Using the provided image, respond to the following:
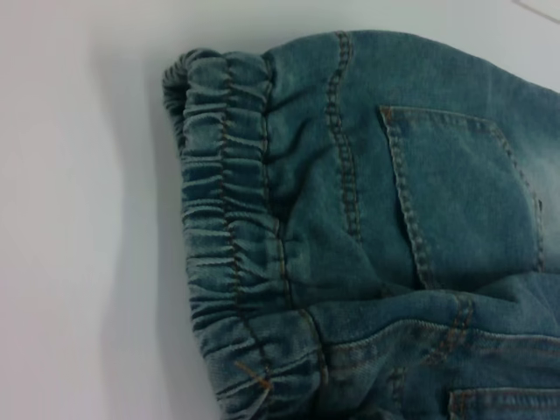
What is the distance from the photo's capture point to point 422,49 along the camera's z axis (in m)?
0.331

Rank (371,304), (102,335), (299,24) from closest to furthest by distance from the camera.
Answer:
(102,335), (371,304), (299,24)

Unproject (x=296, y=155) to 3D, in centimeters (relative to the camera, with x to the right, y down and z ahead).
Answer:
(1.0, -2.7, 25.0)

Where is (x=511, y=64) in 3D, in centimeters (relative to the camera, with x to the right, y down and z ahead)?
(17.9, -11.2, 40.7)

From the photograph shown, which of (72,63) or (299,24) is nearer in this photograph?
(72,63)

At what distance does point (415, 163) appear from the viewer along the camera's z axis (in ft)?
1.000

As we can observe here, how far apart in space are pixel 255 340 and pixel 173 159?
0.278 ft

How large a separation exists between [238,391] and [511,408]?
153 mm

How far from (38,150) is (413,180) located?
193mm

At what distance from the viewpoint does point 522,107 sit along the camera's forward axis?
1.244 ft

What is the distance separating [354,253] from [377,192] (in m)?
0.043

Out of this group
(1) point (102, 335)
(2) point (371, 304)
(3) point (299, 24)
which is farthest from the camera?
(3) point (299, 24)

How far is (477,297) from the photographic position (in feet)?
0.867

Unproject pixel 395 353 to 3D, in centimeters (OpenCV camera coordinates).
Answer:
(5.5, 6.4, 24.2)

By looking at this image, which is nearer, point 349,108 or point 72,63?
point 72,63

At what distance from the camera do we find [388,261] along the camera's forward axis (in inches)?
10.66

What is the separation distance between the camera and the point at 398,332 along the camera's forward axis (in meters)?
0.241

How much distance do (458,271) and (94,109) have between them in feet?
0.663

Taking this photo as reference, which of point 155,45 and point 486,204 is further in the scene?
point 486,204

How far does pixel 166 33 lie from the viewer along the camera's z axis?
0.827ft

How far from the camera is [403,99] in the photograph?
1.041 feet

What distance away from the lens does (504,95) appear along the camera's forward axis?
1.222ft

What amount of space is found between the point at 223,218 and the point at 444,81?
194 millimetres
